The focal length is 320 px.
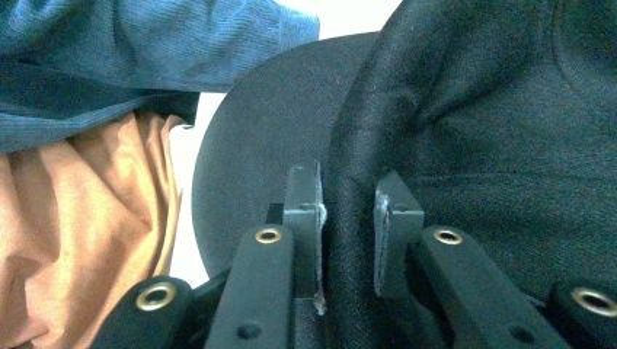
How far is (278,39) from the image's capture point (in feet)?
1.09

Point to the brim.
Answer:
[262, 131]

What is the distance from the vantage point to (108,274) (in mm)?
326

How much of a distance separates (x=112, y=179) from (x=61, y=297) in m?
0.12

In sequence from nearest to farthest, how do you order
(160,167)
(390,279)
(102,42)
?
(390,279), (102,42), (160,167)

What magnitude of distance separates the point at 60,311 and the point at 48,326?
2.0cm

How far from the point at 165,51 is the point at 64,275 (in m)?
0.24

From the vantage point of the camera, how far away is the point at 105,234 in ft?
1.06

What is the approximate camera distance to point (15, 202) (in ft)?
0.96

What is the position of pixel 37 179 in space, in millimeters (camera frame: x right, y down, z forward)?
(-269, 4, 312)

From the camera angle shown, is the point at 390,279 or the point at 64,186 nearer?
the point at 390,279

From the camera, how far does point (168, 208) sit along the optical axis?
36.9cm

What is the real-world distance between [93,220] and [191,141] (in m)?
0.14

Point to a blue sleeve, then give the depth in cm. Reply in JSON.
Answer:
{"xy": [146, 44], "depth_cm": 31.2}

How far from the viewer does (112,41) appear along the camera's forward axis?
0.974 feet

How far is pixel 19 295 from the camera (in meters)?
0.29

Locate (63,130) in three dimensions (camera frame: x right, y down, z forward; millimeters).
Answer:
(-239, -44, 306)

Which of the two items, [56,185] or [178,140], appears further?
[178,140]

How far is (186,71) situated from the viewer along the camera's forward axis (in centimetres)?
33.9
